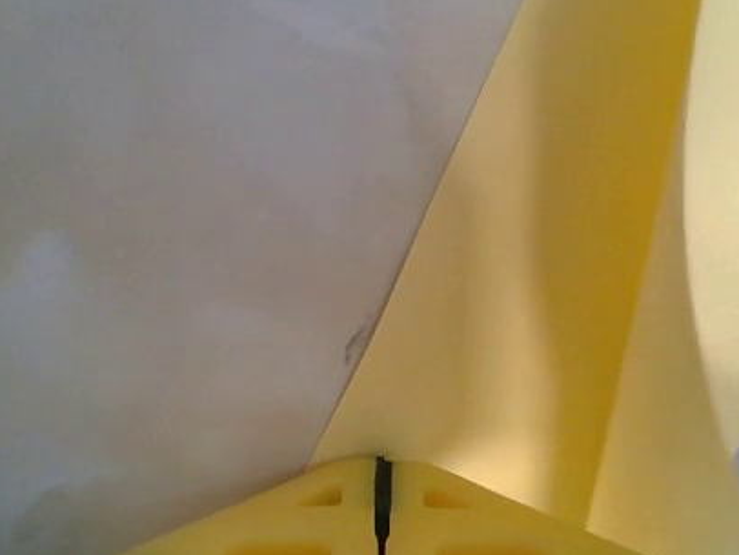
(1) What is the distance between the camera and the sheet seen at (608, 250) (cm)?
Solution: approximately 10 cm
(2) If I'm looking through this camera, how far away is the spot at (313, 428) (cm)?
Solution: approximately 9 cm
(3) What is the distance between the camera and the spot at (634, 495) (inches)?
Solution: approximately 5 in
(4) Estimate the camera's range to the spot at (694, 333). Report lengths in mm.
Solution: approximately 113 mm
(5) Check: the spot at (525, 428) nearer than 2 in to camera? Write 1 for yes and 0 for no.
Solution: 0
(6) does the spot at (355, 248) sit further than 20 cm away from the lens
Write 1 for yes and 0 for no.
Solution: 0
